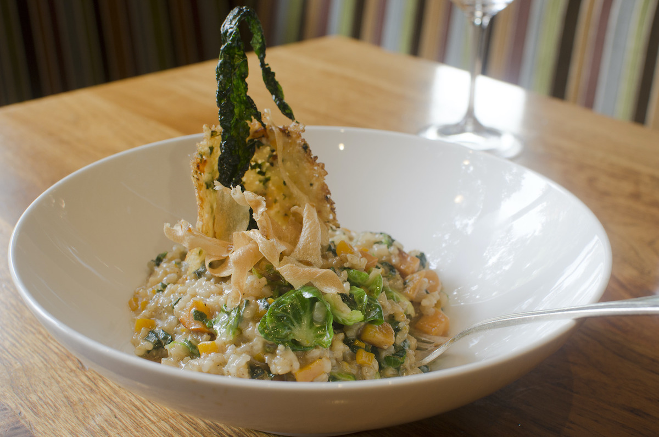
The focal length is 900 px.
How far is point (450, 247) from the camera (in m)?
0.46
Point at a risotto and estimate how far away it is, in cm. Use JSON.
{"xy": [279, 264], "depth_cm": 38.0}
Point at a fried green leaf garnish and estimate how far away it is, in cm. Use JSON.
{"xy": [239, 97], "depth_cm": 40.5}
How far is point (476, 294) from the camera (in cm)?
43.2
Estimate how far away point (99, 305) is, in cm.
40.1
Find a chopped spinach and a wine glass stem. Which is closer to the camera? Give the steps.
Chopped spinach: pixel (227, 321), depth: about 37.3 cm
Wine glass stem: pixel (475, 62), depth: about 64.9 cm
Depths: 37.3 < 64.9
Answer: chopped spinach
